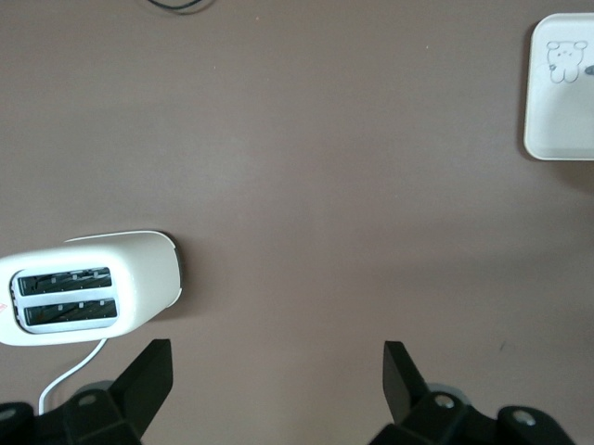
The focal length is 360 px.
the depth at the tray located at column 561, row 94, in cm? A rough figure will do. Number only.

56

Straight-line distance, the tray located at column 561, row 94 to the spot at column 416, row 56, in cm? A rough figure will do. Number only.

24

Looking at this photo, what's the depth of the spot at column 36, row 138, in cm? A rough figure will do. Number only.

61

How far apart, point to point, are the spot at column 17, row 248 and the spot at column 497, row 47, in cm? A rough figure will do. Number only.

87

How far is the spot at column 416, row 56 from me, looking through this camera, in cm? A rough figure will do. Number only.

57

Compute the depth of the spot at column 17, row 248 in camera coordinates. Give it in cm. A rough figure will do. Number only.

63

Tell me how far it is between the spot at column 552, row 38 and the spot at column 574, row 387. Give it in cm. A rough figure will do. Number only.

57

